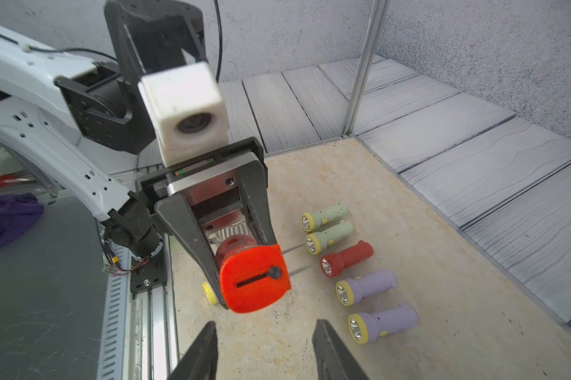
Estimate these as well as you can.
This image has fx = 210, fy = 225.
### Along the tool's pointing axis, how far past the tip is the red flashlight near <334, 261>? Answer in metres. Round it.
Estimated 0.29 m.

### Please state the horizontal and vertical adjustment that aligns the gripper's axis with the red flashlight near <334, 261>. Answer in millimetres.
It's 137 mm to the right and 218 mm down.

